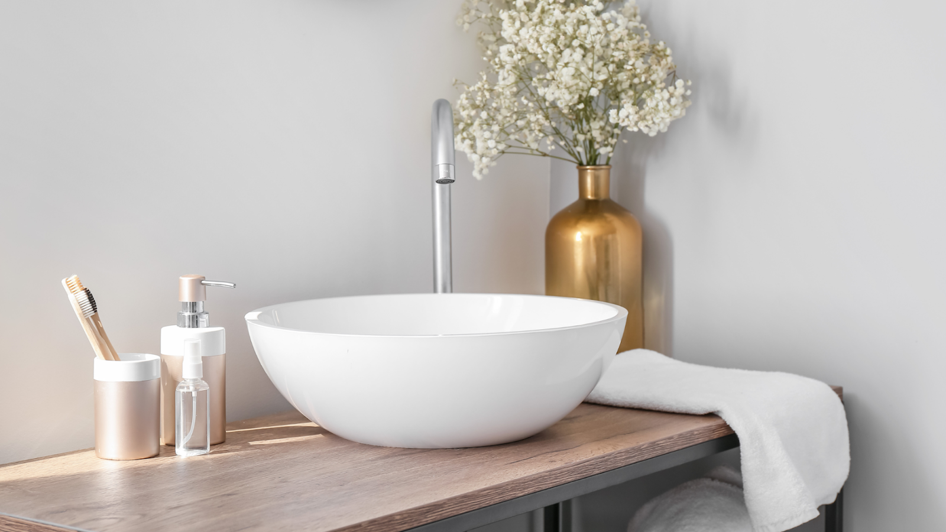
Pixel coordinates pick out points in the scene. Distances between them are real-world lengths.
Can you estimate how far the spot at pixel (389, 119) is from the spot at pixel (221, 23)? Roughly is fine. Answer in a sentence. The segment joining the spot at pixel (221, 23) and the spot at pixel (389, 119) has a length of 292mm.
From this vantage point, how far off is the bamboo toothbrush seen at (90, 317)? Roughly is fine. Answer in a sentence. In this image, the depth of the bamboo toothbrush seen at (90, 317) is roughly 1075mm.
What's the 3D distance the clear spray bottle seen at (192, 405) to the rose gold cup seen at (128, 406)? Roughly is fine. Answer in a sentence. The clear spray bottle seen at (192, 405) and the rose gold cup seen at (128, 406) sit about 62mm from each other.
depth of the rose gold cup seen at (128, 406)
Roughly is fine. Answer in a sentence. The camera sees the rose gold cup seen at (128, 406) at a depth of 1059mm.
From the camera's point of view, is the spot at pixel (902, 337) or the soap dispenser seen at (208, 351) farther away? Answer in a sentence. From the camera's viewpoint, the farther of the soap dispenser seen at (208, 351) and the spot at pixel (902, 337) is the spot at pixel (902, 337).
Estimate depth: the white ceramic vessel sink seen at (436, 365). Roughly is fine. Answer in a sentence. In this image, the depth of the white ceramic vessel sink seen at (436, 365) is roughly 1007mm.
What's the depth of the clear spray bottle seen at (192, 405) in this frame? Roughly is fine. Answer in a sentence. The clear spray bottle seen at (192, 405) lies at roughly 1089mm from the camera.
